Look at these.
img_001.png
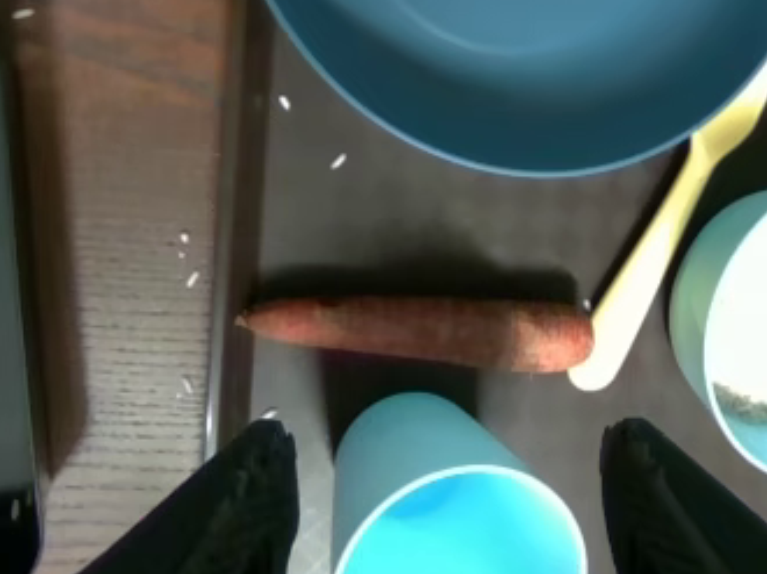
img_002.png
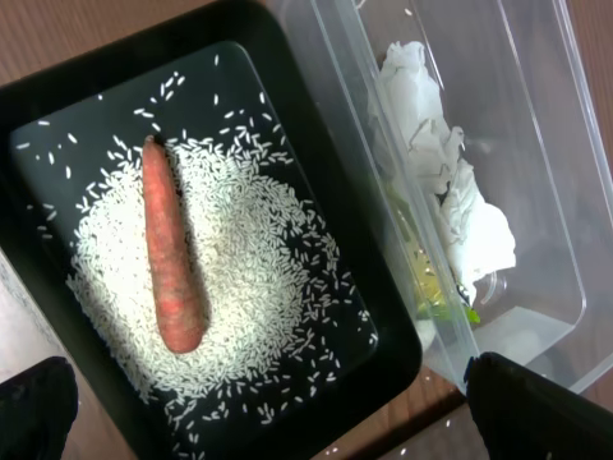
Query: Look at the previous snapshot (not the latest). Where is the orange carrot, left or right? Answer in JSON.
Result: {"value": "right"}
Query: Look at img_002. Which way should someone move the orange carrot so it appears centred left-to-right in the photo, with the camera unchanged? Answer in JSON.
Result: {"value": "right"}
